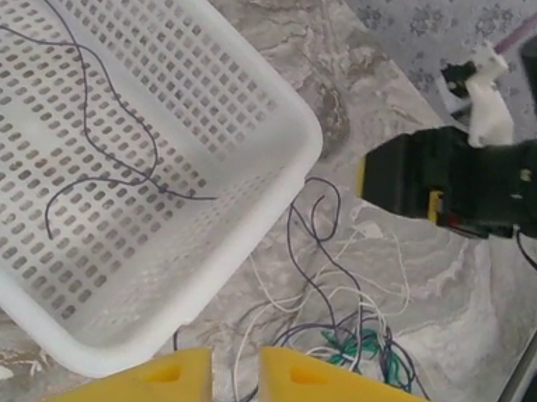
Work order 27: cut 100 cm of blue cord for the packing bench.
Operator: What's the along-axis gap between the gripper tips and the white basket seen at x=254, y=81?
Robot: 13.8 inches
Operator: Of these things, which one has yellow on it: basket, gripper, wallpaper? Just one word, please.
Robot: Gripper
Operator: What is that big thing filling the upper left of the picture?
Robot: A white plastic basket with holes
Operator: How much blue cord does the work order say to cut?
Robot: 100 cm
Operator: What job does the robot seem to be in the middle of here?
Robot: It seems to be moving loose cords between the tabletop and a container.
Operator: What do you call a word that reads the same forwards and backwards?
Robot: A palindrome
